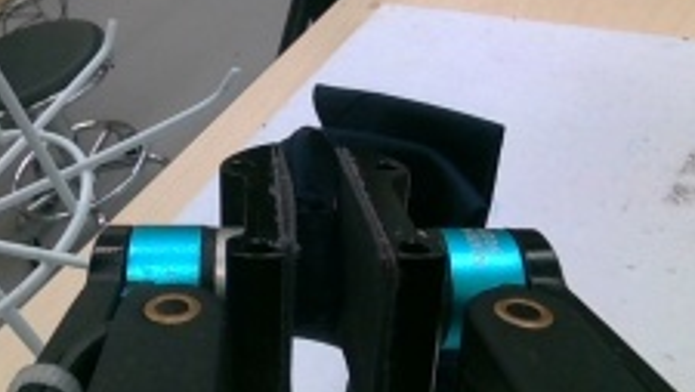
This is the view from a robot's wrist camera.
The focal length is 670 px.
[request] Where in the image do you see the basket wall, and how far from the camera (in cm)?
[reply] I can't find the basket wall in this picture.
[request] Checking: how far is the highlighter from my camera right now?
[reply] I don't see any highlighter in this image.
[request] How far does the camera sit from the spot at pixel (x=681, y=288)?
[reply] approx. 38.4 cm
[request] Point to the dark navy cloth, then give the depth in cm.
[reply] (x=409, y=134), 14.7 cm
